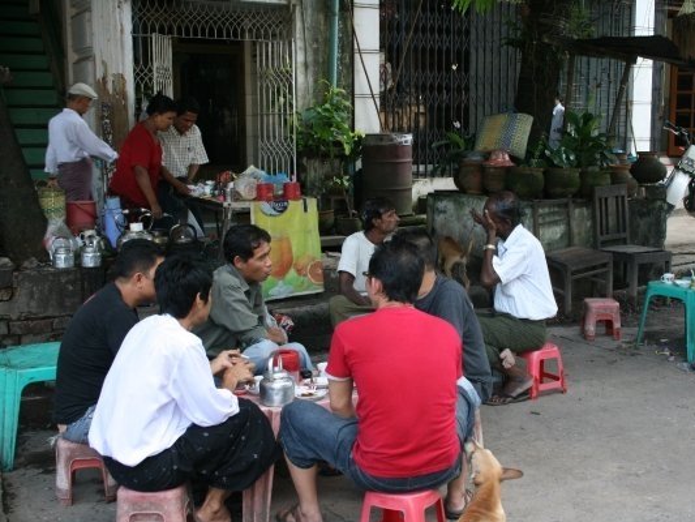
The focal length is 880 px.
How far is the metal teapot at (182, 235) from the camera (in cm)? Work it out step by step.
Endpoints: (169, 234), (195, 234)
Physical size ≈ 19.3 cm
Apparent size = 195 - 169 = 26 px
Distance from the camera = focal length * physical size / apparent size = 880 * 19.3 / 26 = 653.2 cm
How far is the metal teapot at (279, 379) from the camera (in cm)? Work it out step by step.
Endpoints: (278, 350), (278, 407)
Physical size ≈ 24.9 cm
Apparent size = 407 - 350 = 57 px
Distance from the camera = focal length * physical size / apparent size = 880 * 24.9 / 57 = 384.4 cm
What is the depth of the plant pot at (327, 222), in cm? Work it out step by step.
Endpoints: (327, 210), (327, 235)
Physical size ≈ 27.0 cm
Apparent size = 235 - 210 = 25 px
Distance from the camera = focal length * physical size / apparent size = 880 * 27.0 / 25 = 950.4 cm
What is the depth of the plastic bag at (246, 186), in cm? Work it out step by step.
Endpoints: (245, 175), (245, 200)
Physical size ≈ 19.8 cm
Apparent size = 200 - 175 = 25 px
Distance from the camera = focal length * physical size / apparent size = 880 * 19.8 / 25 = 697.0 cm
